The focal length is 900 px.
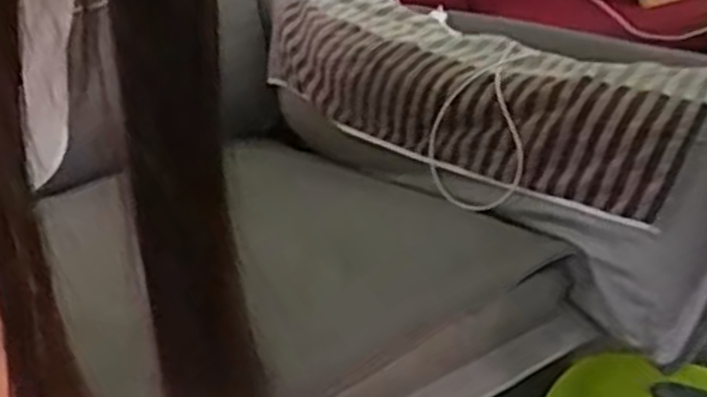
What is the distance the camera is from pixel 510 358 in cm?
99.3

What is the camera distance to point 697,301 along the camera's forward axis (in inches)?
41.48

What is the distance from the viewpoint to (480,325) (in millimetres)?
1002

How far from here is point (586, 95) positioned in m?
1.14

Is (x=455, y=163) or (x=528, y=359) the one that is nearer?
(x=528, y=359)

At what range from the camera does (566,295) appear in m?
1.13

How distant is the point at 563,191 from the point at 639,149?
0.341 feet

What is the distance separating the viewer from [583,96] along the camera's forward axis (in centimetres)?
114.0

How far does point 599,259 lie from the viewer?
1103mm

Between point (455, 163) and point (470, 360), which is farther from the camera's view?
point (455, 163)

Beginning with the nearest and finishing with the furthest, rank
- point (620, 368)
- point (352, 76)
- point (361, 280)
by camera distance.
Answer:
1. point (361, 280)
2. point (620, 368)
3. point (352, 76)

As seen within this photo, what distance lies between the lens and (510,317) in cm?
103.2

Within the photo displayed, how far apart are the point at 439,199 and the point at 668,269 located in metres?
0.31

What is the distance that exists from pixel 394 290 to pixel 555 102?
1.028ft

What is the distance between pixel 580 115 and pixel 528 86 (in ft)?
0.26

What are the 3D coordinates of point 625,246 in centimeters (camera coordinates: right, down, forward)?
(30.9, 5.4, 106.8)

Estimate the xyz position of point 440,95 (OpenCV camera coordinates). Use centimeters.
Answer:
(11.7, -14.0, 123.4)

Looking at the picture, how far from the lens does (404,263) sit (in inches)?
43.53

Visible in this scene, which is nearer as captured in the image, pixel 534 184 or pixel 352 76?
pixel 534 184

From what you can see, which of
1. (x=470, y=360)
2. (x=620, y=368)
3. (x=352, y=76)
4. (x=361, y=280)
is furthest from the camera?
(x=352, y=76)

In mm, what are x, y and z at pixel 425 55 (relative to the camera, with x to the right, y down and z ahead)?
(103, -206, 1311)

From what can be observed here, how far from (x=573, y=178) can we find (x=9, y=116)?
41.10 inches

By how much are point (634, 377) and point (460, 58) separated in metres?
0.50
